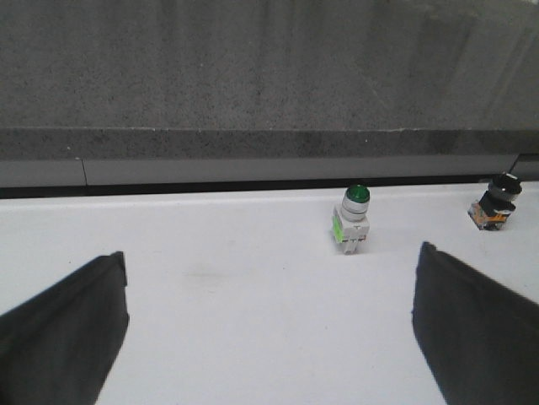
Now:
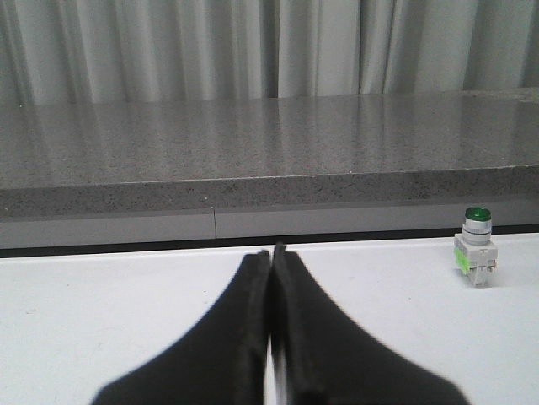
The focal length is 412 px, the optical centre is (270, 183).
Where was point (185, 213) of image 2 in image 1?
[44, 160]
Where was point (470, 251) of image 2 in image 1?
[345, 227]
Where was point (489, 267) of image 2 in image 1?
[360, 240]
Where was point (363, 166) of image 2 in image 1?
[256, 118]
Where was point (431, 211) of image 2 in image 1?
[320, 165]
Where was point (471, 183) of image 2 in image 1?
[360, 144]
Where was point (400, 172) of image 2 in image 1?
[293, 131]
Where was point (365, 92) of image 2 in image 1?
out of view
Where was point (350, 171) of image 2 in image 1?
[241, 126]
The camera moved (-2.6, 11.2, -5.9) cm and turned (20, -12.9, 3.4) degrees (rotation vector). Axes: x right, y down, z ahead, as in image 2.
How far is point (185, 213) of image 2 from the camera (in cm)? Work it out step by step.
Same point in image 1: (44, 160)
Lens distortion: small
With the camera's turn undone = (44, 160) rotated by (-20, 12.9, -3.4) degrees = (150, 314)
Parallax in y = 314 - 213 = 101 px
Pixels from centre = 314 - 183 = 131 px
Depth = (focal length · move down - pixels from centre · move ahead) / parallax = (412 · 11.2 - 131 · (-5.9)) / 101 = (4614.4 - (-772.9)) / 101 = 5387.3 / 101 = 53.3 cm
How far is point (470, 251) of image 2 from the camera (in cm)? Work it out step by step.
Same point in image 1: (345, 227)
Lens distortion: small
With the camera's turn undone = (345, 227) rotated by (-20, 12.9, -3.4) degrees = (470, 387)
Parallax in y = 387 - 251 = 136 px
Pixels from centre = 387 - 183 = 204 px
Depth = (focal length · move down - pixels from centre · move ahead) / parallax = (412 · 11.2 - 204 · (-5.9)) / 136 = (4614.4 - (-1203.6)) / 136 = 5818 / 136 = 42.8 cm
